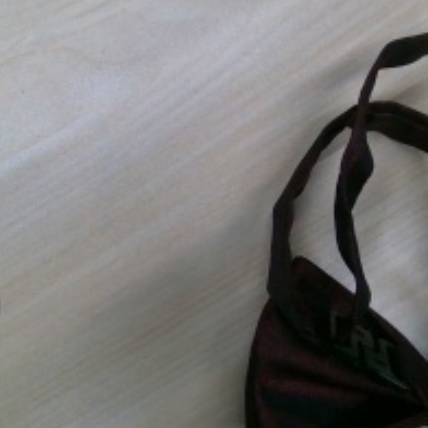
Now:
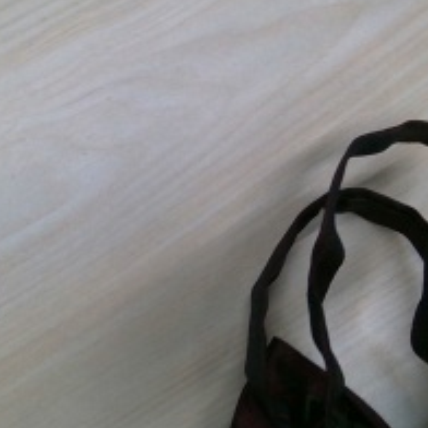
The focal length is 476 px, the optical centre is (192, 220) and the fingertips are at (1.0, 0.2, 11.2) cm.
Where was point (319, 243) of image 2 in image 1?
[348, 153]
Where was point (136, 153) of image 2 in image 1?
[153, 68]
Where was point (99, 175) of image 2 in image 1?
[114, 90]
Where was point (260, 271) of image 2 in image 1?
[284, 187]
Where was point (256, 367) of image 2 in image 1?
[281, 280]
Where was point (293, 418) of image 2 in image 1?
[319, 331]
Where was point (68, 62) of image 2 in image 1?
out of view
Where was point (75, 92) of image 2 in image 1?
[88, 2]
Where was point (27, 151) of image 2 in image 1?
[38, 64]
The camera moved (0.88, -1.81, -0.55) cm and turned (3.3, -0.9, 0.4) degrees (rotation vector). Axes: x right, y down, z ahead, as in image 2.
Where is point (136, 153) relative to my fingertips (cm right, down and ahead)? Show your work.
In image 1: (153, 68)
Lens distortion: small
Corrected for the turn = (153, 68) rotated by (-3.3, 0.9, -0.4) degrees = (160, 98)
Parallax in y = 98 - 153 = -55 px
Pixels from centre = 98 - 220 = -122 px
Depth = (focal length × move down - pixels from centre × move ahead) / parallax = (476 × (-1.81) - (-122) × (-0.55)) / (-55) = (-861.56 - 67.1) / (-55) = -928.66 / (-55) = 16.9 cm
Right of the camera = (x - centre x) × depth / focal length = (136 - 192) × 16.9 / 476 = -2.0 cm
Down from the camera = (y - centre y) × depth / focal length = (153 - 220) × 16.9 / 476 = -2.4 cm
Offset = (right, down, depth) - fingertips = (-2.0, -2.4, 16.9) - (1.0, 0.2, 11.2) = (-3.0, -2.6, 5.7) cm
Between the fingers? no
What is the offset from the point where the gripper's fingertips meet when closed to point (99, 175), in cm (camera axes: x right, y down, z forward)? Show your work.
In image 1: (114, 90)
Lens distortion: small
Corrected for the turn = (114, 90) rotated by (-3.3, 0.9, -0.4) degrees = (122, 120)
Parallax in y = 120 - 175 = -55 px
Pixels from centre = 120 - 220 = -100 px
Depth = (focal length × move down - pixels from centre × move ahead) / parallax = (476 × (-1.81) - (-100) × (-0.55)) / (-55) = (-861.56 - 55) / (-55) = -916.56 / (-55) = 16.7 cm
Right of the camera = (x - centre x) × depth / focal length = (99 - 192) × 16.7 / 476 = -3.3 cm
Down from the camera = (y - centre y) × depth / focal length = (175 - 220) × 16.7 / 476 = -1.6 cm
Offset = (right, down, depth) - fingertips = (-3.3, -1.6, 16.7) - (1.0, 0.2, 11.2) = (-4.3, -1.8, 5.5) cm
Between the fingers? no
